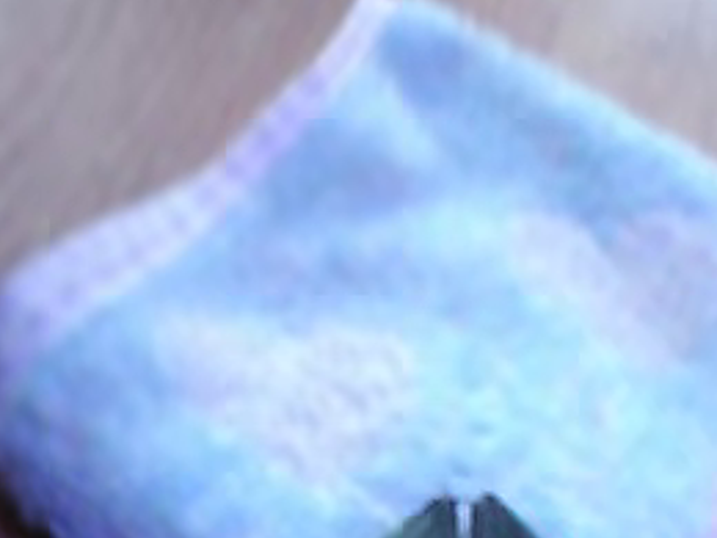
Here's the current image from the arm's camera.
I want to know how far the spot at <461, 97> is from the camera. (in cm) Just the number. 18.0
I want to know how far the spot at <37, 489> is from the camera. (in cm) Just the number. 13.6
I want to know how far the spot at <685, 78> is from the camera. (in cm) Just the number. 24.7
